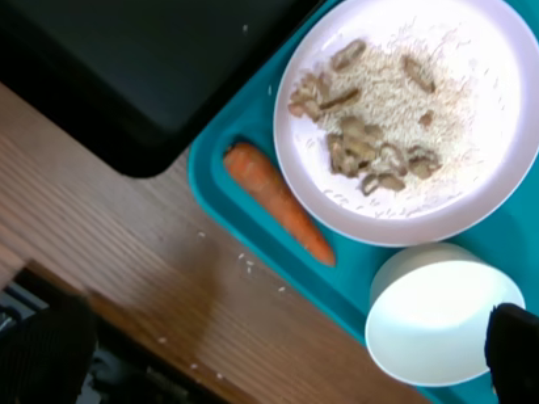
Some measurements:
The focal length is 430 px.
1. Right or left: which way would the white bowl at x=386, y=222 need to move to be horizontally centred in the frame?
left
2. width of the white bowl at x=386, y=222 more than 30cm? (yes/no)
no
